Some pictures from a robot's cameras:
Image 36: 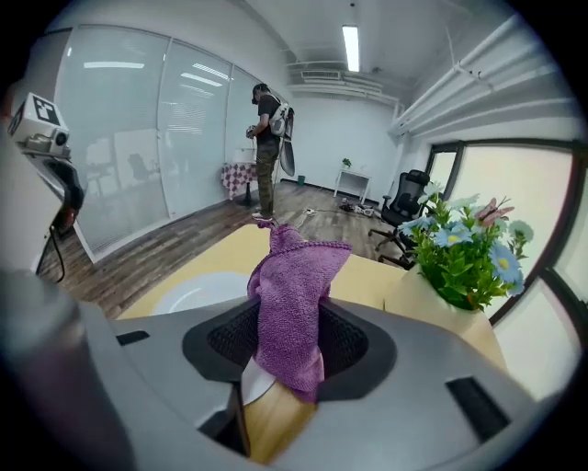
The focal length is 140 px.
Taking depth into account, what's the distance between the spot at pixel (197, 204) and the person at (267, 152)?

around 1.38m

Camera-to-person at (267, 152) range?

around 1.49m

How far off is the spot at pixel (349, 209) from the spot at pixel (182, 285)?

around 3.01m

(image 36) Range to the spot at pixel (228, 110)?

around 1.72m

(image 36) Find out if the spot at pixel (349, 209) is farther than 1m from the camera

yes

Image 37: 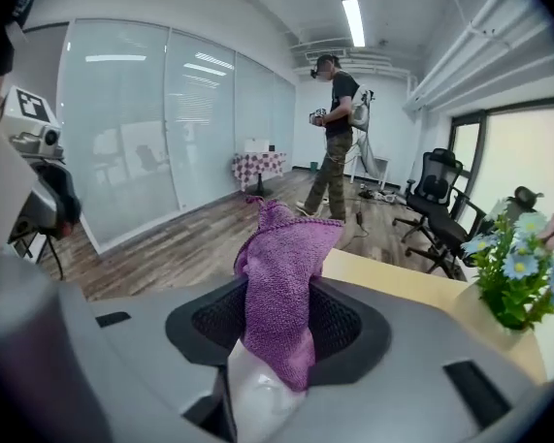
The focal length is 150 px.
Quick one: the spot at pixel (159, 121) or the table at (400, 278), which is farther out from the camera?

the spot at pixel (159, 121)

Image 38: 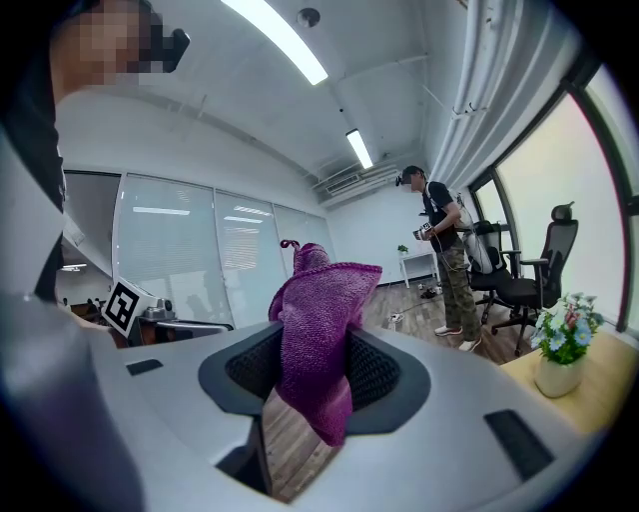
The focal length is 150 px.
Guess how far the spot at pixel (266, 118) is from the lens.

around 1.89m

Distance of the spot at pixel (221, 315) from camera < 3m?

yes

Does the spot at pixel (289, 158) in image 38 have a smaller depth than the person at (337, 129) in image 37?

no

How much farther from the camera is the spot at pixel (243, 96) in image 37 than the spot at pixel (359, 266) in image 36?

1.67m

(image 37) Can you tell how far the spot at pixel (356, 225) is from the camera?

around 1.69m

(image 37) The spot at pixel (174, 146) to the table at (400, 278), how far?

around 2.13m

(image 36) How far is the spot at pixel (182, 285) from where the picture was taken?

around 0.14m

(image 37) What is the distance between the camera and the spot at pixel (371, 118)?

around 2.68m

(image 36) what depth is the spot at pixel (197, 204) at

around 1.94m

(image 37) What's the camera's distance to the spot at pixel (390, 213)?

around 1.97m

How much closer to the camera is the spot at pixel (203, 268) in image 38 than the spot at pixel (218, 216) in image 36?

0.43m

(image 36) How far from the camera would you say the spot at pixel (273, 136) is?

around 1.43m

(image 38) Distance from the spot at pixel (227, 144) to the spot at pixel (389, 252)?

around 4.36m

